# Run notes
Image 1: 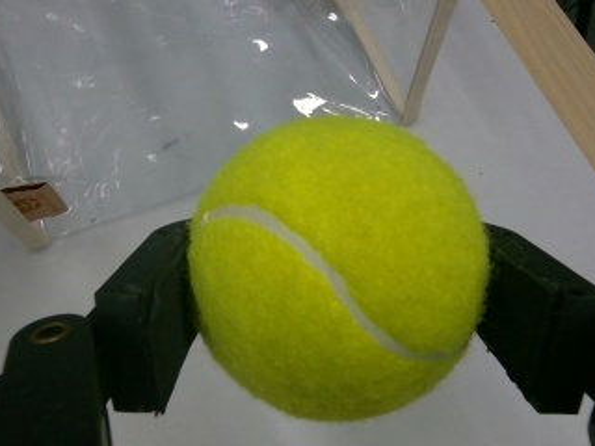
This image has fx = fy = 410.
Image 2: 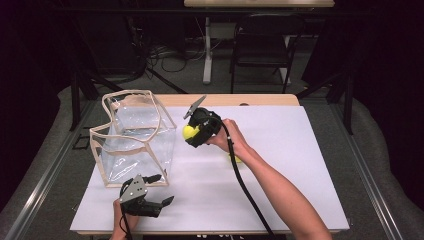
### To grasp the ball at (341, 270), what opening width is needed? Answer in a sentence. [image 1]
To grasp the ball at (341, 270), the gripper must open about 5.7 cm.

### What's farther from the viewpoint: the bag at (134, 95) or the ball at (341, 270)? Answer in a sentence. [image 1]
Measured from the camera, the farther of the bag at (134, 95) and the ball at (341, 270) is the bag.

